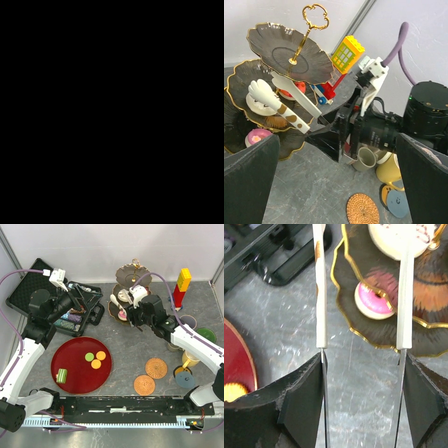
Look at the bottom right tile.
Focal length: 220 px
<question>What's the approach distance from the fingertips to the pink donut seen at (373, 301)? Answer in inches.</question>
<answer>About 5.9 in</answer>
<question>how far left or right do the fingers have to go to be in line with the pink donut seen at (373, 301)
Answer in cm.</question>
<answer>Right: 1.1 cm</answer>
